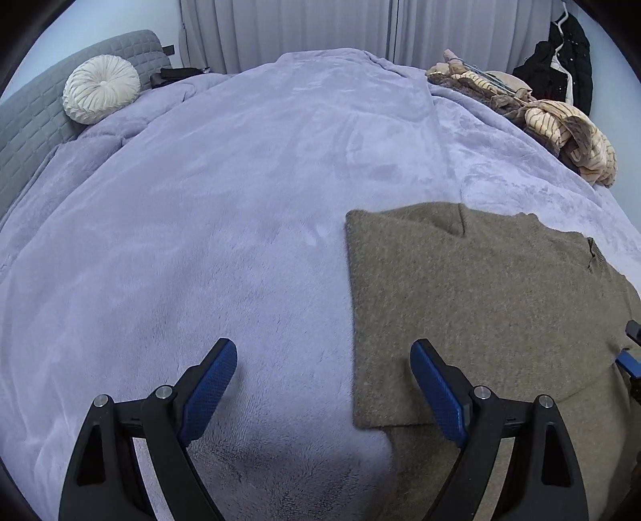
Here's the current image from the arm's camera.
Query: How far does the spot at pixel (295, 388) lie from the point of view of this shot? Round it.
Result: Relative to the camera, the spot at pixel (295, 388) sits at a depth of 5 in.
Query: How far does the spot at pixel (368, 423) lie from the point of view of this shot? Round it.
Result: Relative to the camera, the spot at pixel (368, 423) sits at a depth of 4 in.
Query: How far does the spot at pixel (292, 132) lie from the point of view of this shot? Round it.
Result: Relative to the camera, the spot at pixel (292, 132) sits at a depth of 10 in.
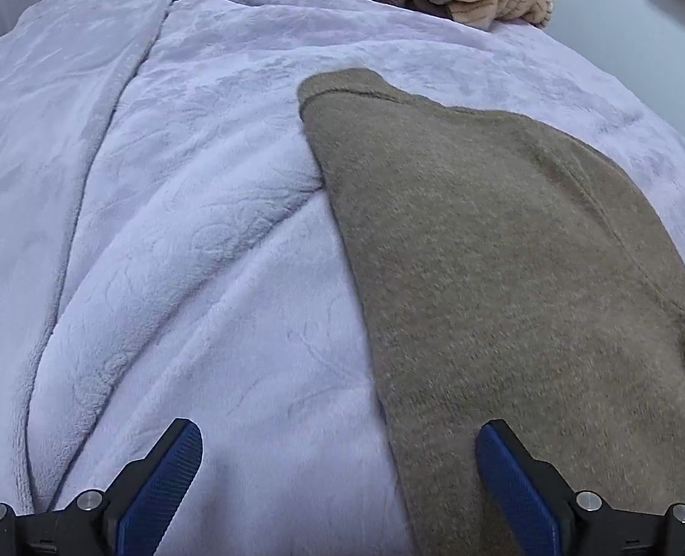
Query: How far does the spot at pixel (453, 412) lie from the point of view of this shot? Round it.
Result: Relative to the camera, the spot at pixel (453, 412) sits at a depth of 5 in.
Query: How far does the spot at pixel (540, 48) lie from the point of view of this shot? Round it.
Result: Relative to the camera, the spot at pixel (540, 48) sits at a depth of 17 in.
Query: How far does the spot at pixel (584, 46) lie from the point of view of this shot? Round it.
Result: Relative to the camera, the spot at pixel (584, 46) sits at a depth of 39 in.
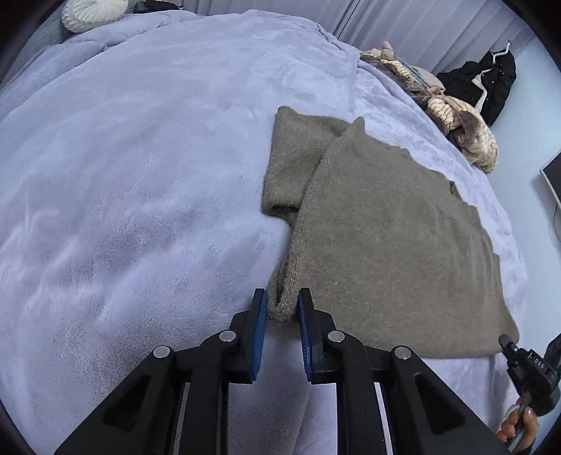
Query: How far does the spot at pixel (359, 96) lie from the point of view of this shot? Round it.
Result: Relative to the camera, the spot at pixel (359, 96) sits at a depth of 15 in.
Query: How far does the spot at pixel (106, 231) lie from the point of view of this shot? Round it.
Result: Relative to the camera, the spot at pixel (106, 231) sits at a depth of 4 in.
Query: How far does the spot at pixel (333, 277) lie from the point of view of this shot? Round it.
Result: Relative to the camera, the spot at pixel (333, 277) sits at a depth of 6 in.
